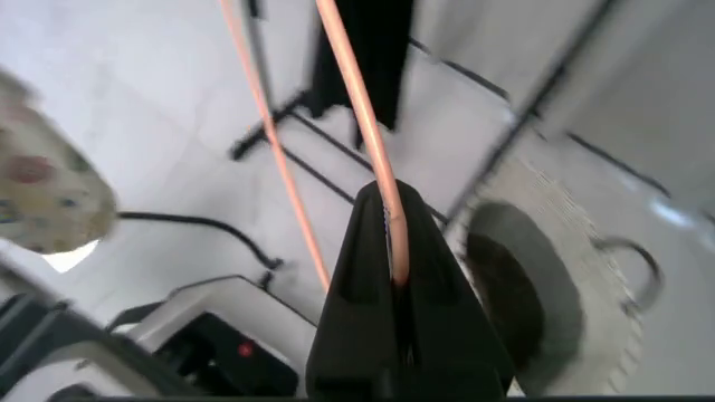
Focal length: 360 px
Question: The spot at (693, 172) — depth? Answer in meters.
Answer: about 1.20 m

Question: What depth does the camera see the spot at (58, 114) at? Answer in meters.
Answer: about 1.30 m

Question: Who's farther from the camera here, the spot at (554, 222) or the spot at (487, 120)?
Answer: the spot at (487, 120)

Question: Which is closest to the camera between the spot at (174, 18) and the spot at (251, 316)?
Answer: the spot at (251, 316)

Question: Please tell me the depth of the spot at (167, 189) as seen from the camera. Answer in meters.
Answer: about 1.21 m

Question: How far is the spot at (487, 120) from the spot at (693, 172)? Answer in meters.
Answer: about 0.69 m

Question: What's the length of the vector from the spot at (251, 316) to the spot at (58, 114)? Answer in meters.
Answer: about 1.13 m

